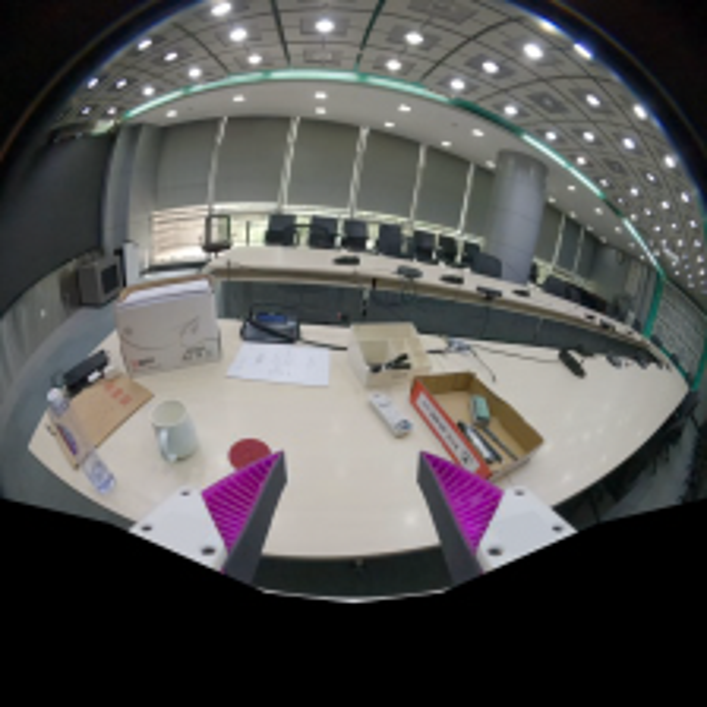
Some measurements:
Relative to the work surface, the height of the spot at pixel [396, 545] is 0.0 cm.
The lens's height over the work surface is 45.9 cm.
